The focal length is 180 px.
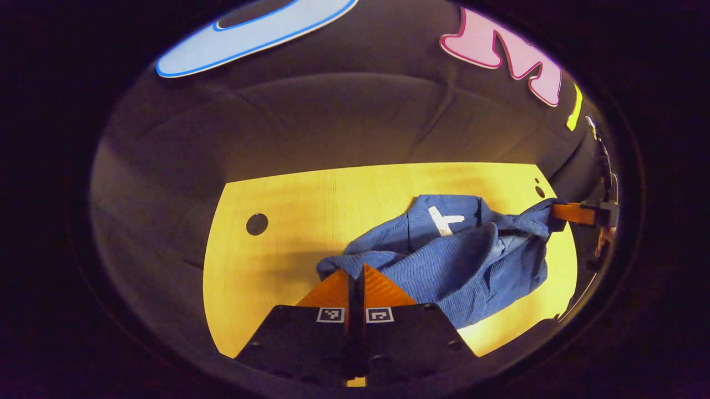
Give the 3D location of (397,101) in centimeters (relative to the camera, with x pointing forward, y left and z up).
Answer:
(20.6, -5.9, 16.4)

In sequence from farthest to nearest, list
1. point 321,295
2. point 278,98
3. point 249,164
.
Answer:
point 249,164
point 278,98
point 321,295

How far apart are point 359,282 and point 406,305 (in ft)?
0.162

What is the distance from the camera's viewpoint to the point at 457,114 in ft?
0.744

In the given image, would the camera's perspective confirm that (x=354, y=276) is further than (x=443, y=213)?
No

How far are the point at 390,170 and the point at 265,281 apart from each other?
384 millimetres

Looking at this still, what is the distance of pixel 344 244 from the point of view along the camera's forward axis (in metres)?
0.321

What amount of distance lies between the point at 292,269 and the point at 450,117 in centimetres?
41.9

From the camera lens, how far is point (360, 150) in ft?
1.039

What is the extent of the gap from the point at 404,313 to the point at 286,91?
0.878 feet

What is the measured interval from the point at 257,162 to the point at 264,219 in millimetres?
144

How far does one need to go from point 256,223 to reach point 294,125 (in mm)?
255

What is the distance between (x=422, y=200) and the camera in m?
0.338

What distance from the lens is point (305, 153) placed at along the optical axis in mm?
305

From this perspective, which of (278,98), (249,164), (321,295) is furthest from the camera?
(249,164)

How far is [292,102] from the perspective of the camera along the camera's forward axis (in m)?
0.188

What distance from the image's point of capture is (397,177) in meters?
0.392

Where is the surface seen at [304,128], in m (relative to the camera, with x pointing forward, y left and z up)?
(0.238, 0.077, 0.131)

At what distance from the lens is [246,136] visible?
0.744 feet

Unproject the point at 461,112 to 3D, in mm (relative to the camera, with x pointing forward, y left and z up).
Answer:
(220, -179, 175)

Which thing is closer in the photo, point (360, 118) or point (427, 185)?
point (360, 118)

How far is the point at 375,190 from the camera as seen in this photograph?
0.380 m
